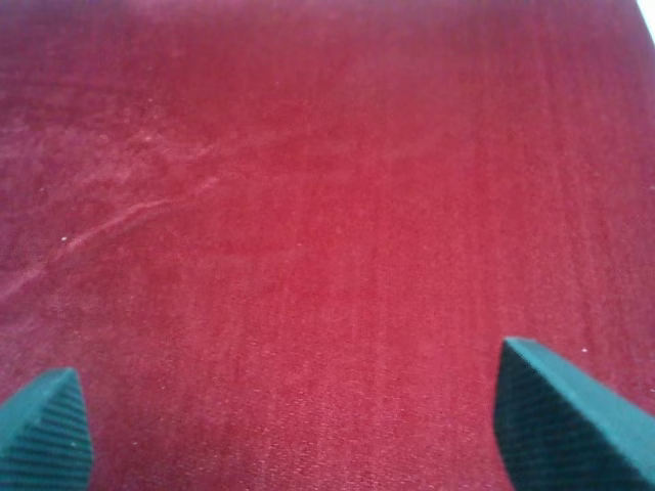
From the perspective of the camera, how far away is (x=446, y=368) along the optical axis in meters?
0.383

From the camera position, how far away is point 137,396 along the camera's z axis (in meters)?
0.373

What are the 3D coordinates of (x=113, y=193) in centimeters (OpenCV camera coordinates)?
(-15.9, -4.7, 45.4)

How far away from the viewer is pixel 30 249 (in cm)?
42.8

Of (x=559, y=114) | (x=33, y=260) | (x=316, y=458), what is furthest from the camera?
(x=559, y=114)

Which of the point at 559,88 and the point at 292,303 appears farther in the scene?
the point at 559,88

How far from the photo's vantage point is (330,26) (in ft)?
1.845

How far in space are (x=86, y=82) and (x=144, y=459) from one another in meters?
0.320

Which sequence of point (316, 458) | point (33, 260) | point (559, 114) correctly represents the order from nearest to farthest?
1. point (316, 458)
2. point (33, 260)
3. point (559, 114)

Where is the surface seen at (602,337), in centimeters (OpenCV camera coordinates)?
(16.8, 4.9, 39.6)

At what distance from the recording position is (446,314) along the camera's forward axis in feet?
1.324

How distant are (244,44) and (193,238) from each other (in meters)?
0.206

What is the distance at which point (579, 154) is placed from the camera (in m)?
0.481

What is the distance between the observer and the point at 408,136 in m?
0.489

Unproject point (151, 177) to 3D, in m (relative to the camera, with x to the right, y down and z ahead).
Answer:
(-0.134, -0.060, 0.463)

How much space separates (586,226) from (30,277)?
0.379 metres

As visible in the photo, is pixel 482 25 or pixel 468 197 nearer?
pixel 468 197

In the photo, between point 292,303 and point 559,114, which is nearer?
point 292,303

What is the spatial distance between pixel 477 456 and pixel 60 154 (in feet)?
1.188

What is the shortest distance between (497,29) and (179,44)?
28.0 centimetres

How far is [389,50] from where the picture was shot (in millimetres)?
544

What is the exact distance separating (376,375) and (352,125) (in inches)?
8.31

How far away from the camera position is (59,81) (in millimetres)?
519
